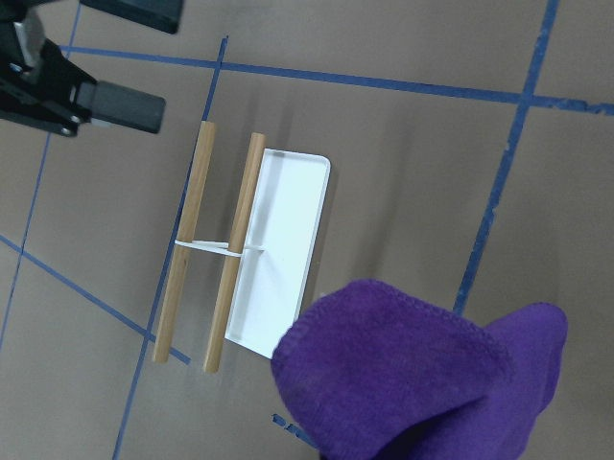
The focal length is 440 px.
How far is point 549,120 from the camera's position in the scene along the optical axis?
39.4 cm

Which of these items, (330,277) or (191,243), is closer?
(191,243)

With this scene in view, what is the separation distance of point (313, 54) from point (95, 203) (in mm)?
457

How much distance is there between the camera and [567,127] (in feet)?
1.264

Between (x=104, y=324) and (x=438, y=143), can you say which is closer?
(x=438, y=143)

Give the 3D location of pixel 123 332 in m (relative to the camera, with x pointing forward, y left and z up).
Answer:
(0.684, 0.285, -0.160)

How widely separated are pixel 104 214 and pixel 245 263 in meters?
0.318

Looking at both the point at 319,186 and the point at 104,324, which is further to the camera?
the point at 104,324

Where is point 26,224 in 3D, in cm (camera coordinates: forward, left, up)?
(87.2, 55.5, 0.8)

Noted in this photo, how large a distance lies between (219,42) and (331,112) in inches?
8.91

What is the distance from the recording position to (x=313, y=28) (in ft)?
1.771

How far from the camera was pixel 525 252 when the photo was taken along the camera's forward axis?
39.5 centimetres

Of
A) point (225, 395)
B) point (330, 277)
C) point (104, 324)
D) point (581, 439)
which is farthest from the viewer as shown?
point (104, 324)

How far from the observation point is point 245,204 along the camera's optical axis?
0.441 meters

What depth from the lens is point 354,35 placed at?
20.01 inches

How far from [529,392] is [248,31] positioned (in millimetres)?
535

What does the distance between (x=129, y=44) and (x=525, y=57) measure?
61.3 centimetres

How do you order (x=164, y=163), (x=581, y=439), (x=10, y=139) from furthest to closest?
(x=10, y=139) > (x=164, y=163) > (x=581, y=439)

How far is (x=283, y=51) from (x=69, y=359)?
0.615 m

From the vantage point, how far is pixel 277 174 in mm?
548

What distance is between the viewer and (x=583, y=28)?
384 millimetres

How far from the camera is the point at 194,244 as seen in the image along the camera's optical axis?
1.445ft

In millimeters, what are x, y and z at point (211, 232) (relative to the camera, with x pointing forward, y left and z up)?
(604, 132, -5)
